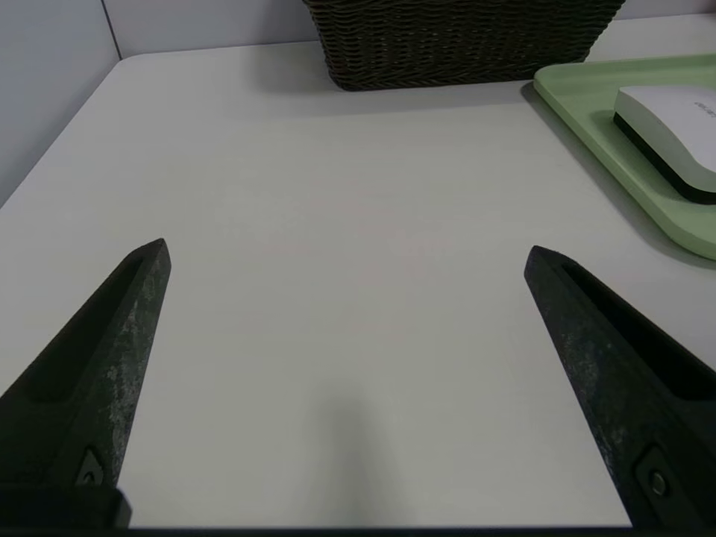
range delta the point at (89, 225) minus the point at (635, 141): -6.0 centimetres
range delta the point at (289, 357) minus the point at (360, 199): -9.6 centimetres
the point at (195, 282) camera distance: 26.3 centimetres
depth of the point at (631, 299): 25.4 centimetres
